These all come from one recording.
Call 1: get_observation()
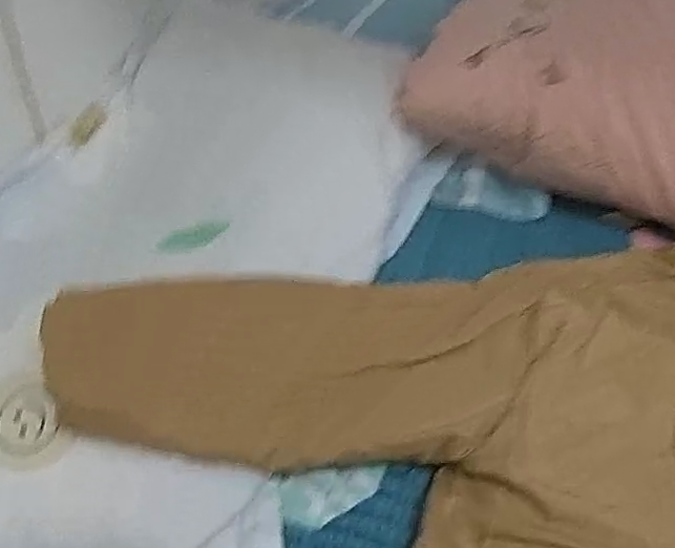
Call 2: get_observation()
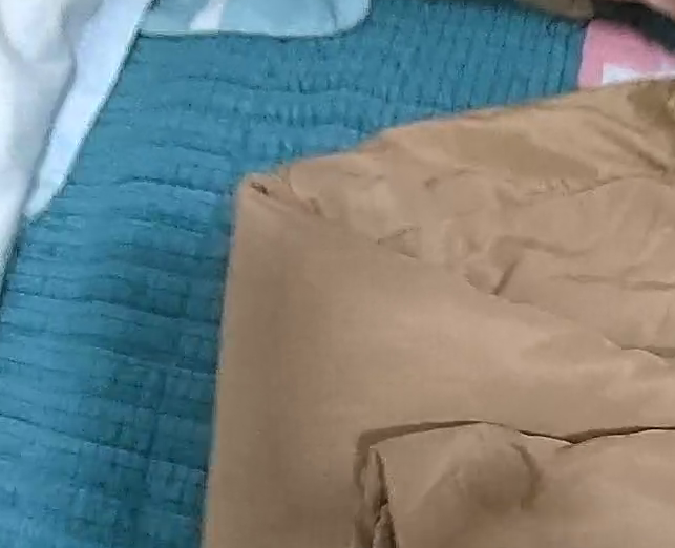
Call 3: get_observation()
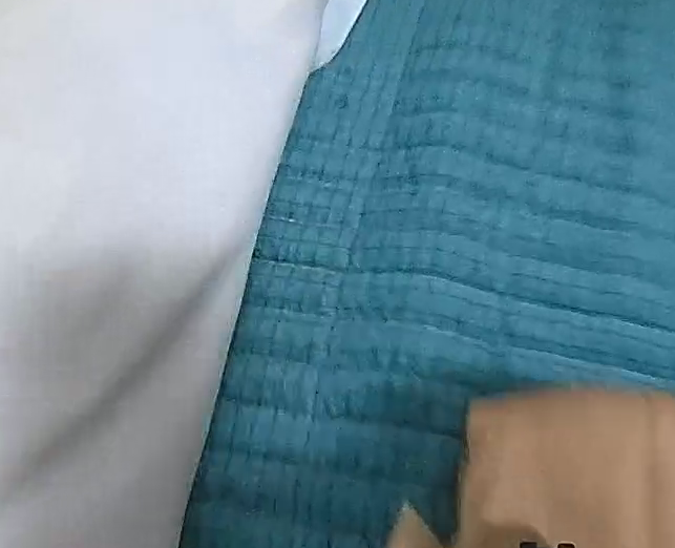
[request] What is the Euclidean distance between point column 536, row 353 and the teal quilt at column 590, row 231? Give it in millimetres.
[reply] 57
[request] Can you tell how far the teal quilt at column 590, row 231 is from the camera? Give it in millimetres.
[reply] 239
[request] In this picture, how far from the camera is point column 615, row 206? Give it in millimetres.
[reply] 241
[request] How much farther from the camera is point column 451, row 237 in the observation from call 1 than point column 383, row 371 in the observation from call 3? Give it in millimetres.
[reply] 453
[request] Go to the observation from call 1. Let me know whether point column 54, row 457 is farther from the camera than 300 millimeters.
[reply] yes
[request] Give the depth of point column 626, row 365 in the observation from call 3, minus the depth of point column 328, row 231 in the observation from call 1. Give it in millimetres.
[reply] -398
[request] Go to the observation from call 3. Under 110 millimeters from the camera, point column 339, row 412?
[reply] no
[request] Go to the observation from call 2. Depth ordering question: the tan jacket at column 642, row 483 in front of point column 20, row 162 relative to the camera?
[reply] yes
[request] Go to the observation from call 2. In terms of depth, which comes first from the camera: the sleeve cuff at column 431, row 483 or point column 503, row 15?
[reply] sleeve cuff at column 431, row 483
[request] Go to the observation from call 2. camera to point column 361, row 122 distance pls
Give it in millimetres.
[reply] 293
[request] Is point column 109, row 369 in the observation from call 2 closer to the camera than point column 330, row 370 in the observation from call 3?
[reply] no
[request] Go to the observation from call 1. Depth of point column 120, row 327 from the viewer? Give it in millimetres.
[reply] 487
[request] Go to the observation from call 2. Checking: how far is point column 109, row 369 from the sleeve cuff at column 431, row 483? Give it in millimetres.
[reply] 162
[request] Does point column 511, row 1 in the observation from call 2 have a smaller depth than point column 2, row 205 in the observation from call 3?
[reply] no
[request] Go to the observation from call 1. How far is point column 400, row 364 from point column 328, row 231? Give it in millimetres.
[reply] 156
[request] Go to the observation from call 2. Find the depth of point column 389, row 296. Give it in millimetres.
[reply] 220
